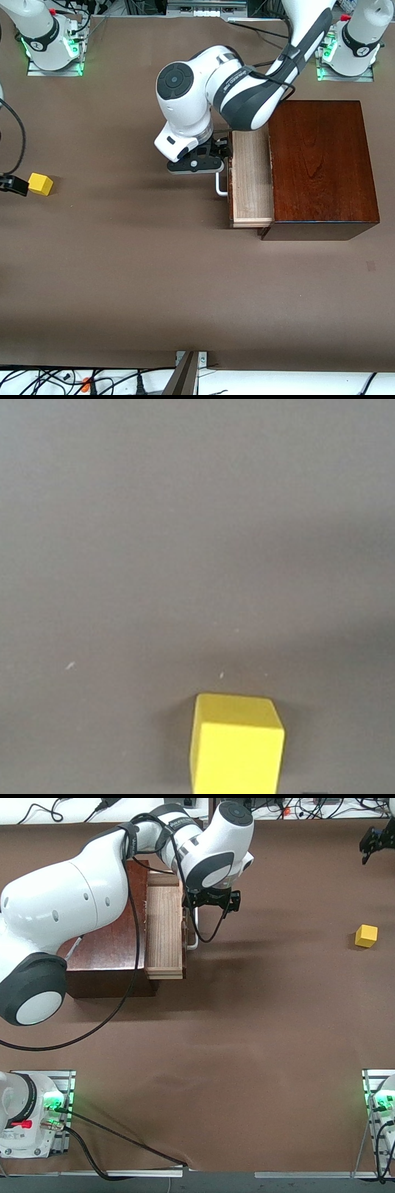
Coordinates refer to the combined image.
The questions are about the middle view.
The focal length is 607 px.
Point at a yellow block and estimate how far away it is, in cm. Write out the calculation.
Location: (236, 748)
Edges: (191, 745), (283, 753)
Size in pixels = √((283 - 191)² + (753 - 745)²) = 92 px
Real size ≈ 5.5 cm
Distance = focal length · real size / size in pixels = 607 · 5.5 / 92 = 36.3 cm
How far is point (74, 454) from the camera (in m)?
0.367
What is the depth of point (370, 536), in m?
0.377
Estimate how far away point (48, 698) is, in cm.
39.8
